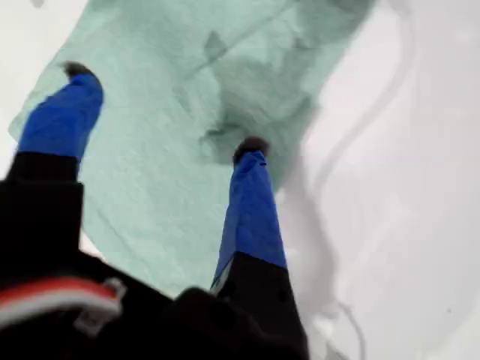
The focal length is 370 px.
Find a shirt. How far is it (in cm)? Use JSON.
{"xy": [165, 218], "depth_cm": 41.9}
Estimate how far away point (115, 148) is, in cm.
42.5
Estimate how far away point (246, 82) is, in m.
0.359
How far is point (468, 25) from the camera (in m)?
0.295
